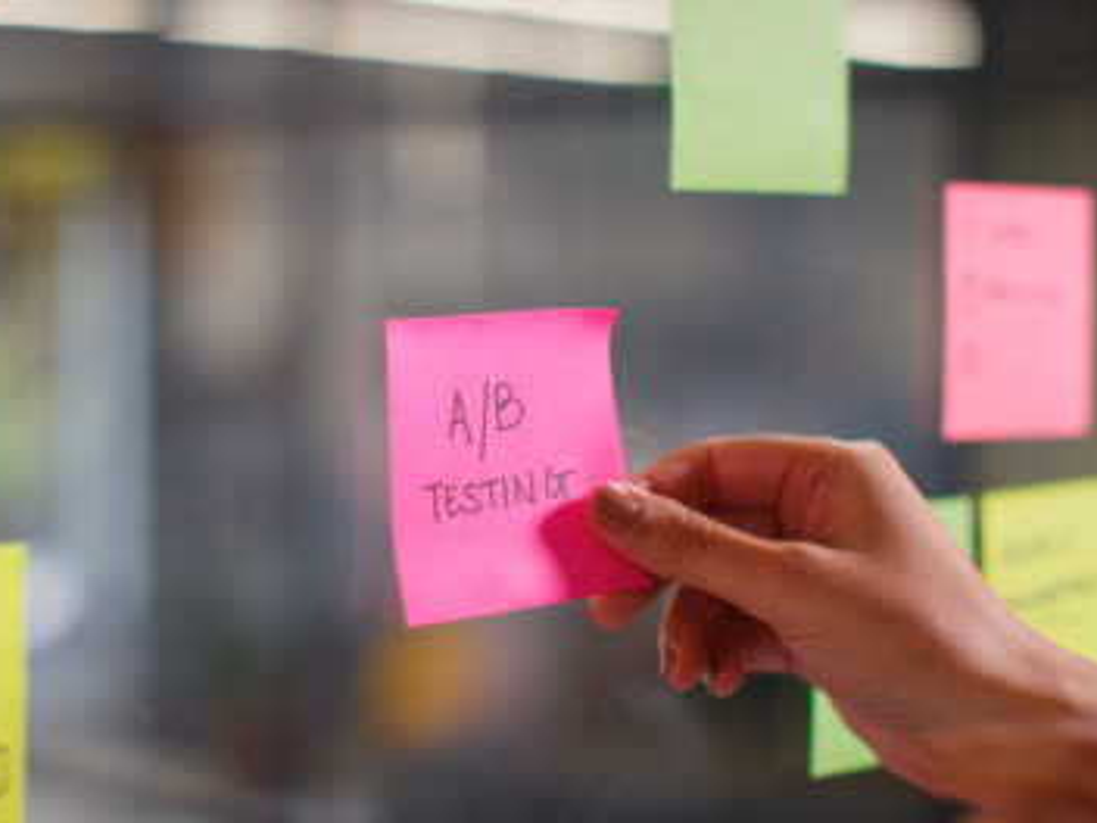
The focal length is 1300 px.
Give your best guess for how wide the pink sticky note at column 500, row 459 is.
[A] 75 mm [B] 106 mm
A
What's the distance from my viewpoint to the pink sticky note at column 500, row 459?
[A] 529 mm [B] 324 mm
B
